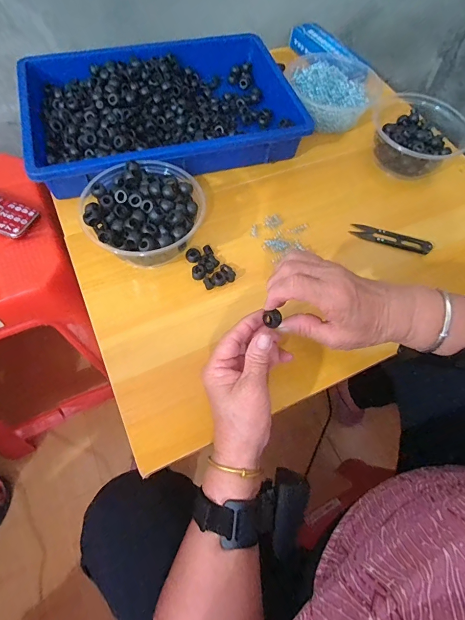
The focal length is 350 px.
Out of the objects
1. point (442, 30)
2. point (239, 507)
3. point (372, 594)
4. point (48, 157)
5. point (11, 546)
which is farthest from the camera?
point (442, 30)

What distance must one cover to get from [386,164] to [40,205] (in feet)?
1.66

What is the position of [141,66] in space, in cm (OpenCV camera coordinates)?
(-13.3, -35.8, 51.5)

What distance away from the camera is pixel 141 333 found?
0.38m

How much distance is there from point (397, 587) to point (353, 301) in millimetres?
190

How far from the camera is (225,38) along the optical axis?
1.820ft

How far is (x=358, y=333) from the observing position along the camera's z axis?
29.3 cm

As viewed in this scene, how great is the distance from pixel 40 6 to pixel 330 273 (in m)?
0.55

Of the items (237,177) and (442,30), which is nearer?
(237,177)

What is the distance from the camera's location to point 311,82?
0.55 meters

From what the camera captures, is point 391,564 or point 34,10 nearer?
point 391,564

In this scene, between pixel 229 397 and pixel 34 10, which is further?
pixel 34 10

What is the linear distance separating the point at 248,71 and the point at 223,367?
53.0cm

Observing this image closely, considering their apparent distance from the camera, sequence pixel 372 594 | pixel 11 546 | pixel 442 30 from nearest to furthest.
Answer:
pixel 372 594 < pixel 11 546 < pixel 442 30

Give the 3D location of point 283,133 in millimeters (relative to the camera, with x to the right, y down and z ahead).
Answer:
(68, -233, 463)

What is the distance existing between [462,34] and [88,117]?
886 millimetres

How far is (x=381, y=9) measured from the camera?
0.71 metres

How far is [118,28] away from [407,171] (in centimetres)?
48.4

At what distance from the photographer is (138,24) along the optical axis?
0.54 metres

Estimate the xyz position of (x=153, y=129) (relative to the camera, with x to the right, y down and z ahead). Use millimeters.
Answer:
(-112, -256, 497)

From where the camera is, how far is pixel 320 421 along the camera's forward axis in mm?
840

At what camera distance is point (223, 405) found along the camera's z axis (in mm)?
297

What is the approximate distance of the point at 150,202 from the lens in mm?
388
